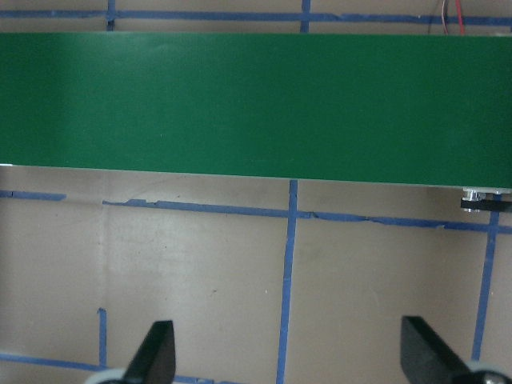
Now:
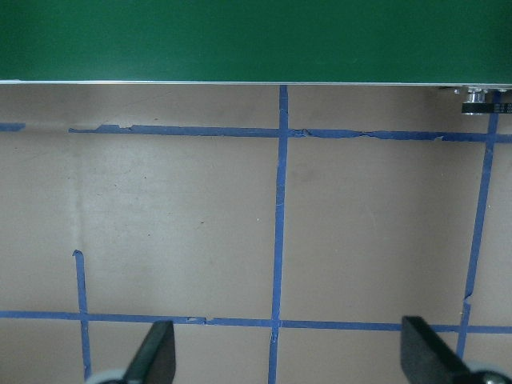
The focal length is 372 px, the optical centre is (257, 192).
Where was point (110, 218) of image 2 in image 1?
[133, 282]
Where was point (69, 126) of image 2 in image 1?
[103, 198]
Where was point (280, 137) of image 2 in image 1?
[289, 217]
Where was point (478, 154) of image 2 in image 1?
[480, 243]
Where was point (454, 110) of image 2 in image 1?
[455, 202]
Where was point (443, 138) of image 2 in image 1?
[445, 227]
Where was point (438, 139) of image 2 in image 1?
[440, 227]
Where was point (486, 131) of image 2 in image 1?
[487, 222]
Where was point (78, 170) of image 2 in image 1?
[107, 237]
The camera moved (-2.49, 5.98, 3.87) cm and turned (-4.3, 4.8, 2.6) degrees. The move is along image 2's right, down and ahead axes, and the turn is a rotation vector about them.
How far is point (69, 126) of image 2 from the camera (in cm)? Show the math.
Match in image 1: (103, 198)
Lens distortion: small
With the camera's turn undone = (103, 198) rotated by (4.3, -4.8, -2.6) degrees = (65, 178)
Disparity in y = 178 - 126 = 52 px
Pixels from centre = 178 - 192 = -14 px
Depth = (focal length * move down - pixels from centre * move ahead) / disparity = (372 * 5.98 - (-14) * 3.87) / 52 = (2224.56 - (-54.18)) / 52 = 2278.74 / 52 = 43.8 cm
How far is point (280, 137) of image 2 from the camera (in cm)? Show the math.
Match in image 1: (289, 217)
Lens distortion: small
With the camera's turn undone = (289, 217) rotated by (4.3, -4.8, -2.6) degrees = (258, 188)
Disparity in y = 188 - 137 = 51 px
Pixels from centre = 188 - 192 = -4 px
Depth = (focal length * move down - pixels from centre * move ahead) / disparity = (372 * 5.98 - (-4) * 3.87) / 51 = (2224.56 - (-15.48)) / 51 = 2240.04 / 51 = 43.9 cm
